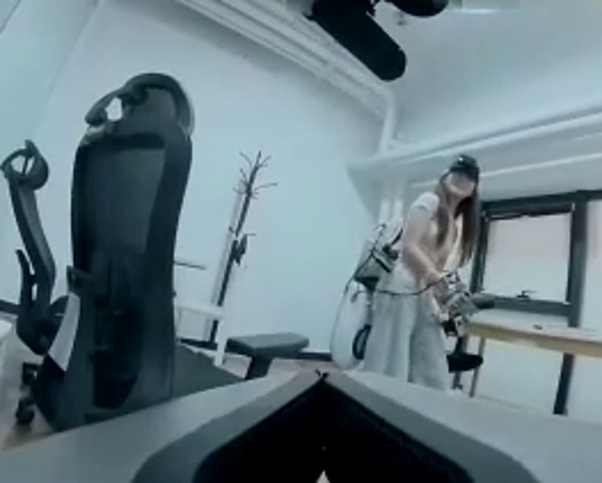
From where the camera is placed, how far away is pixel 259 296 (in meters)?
2.985

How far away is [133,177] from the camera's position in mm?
655

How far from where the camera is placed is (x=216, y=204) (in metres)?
2.794

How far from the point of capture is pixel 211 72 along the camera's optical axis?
9.039ft

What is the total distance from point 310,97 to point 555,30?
237.4 centimetres

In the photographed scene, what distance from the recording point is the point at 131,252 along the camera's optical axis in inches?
26.37

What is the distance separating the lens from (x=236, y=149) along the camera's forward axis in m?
2.888

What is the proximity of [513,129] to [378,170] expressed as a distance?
1512 millimetres

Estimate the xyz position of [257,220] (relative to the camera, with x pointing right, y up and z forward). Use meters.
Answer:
(-0.379, 0.177, 2.979)

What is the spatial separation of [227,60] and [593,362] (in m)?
3.863

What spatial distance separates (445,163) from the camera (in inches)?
110.92

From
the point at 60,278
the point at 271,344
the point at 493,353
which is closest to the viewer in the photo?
the point at 271,344

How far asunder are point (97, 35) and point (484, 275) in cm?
384.9

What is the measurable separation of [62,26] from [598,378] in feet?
14.075

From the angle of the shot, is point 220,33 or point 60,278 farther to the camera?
point 220,33

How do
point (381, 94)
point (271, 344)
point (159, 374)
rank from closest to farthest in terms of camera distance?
point (159, 374) → point (271, 344) → point (381, 94)

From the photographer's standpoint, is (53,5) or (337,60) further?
(337,60)

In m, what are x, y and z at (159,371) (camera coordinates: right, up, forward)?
(-0.265, -0.247, 0.616)

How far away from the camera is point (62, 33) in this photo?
5.655 ft

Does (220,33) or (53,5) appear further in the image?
(220,33)

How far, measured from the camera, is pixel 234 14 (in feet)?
8.278

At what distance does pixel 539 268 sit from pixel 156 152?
2880mm

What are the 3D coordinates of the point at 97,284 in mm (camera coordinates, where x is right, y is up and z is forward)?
(-494, -113, 783)
